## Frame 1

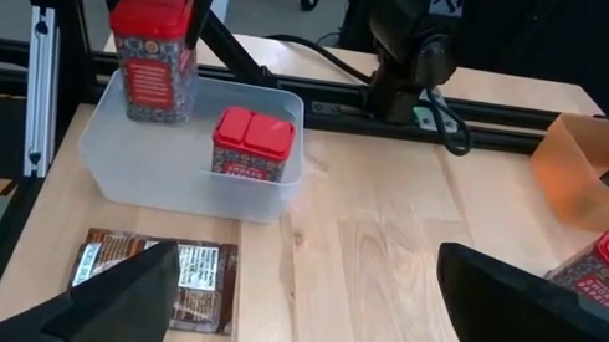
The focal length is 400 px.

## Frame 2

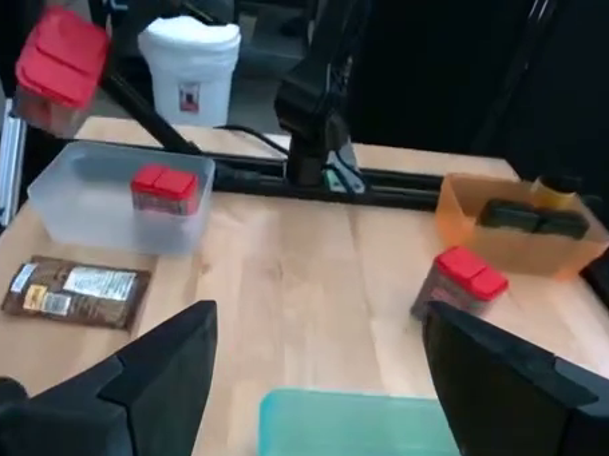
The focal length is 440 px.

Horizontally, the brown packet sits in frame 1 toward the left.
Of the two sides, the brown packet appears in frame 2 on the left.
